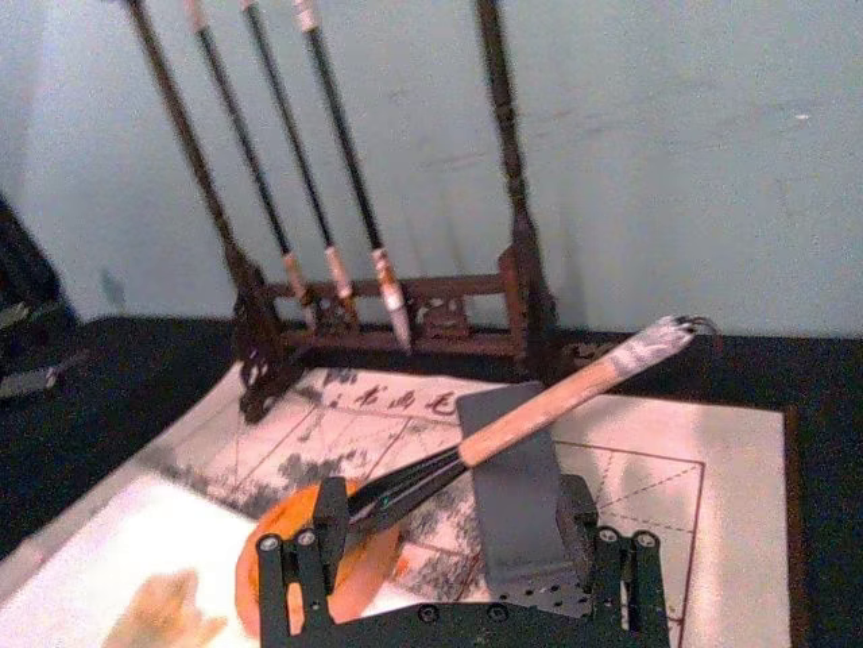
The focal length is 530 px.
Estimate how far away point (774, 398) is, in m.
0.334
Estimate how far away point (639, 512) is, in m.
0.285
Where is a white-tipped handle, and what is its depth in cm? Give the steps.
Location: (664, 338)
Opposite edges: (460, 453), (690, 324)
Apparent size = √((690 - 460)² + (453 - 324)²) = 264 px
Actual size ≈ 11.6 cm
Distance from the camera = focal length · actual size / apparent size = 530 · 11.6 / 264 = 23.3 cm
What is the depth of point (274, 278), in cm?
63.3
